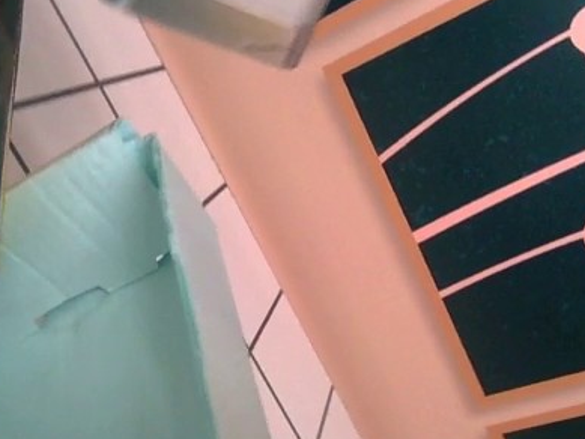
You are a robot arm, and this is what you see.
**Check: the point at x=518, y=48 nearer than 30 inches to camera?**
Yes

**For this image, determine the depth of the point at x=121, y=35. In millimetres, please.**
415 millimetres

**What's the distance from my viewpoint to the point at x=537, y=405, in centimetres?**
51.9 centimetres

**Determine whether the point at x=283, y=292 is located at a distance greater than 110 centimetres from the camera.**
No

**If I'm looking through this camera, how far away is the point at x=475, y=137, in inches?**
18.2 inches

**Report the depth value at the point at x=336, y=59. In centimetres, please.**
46.5 centimetres

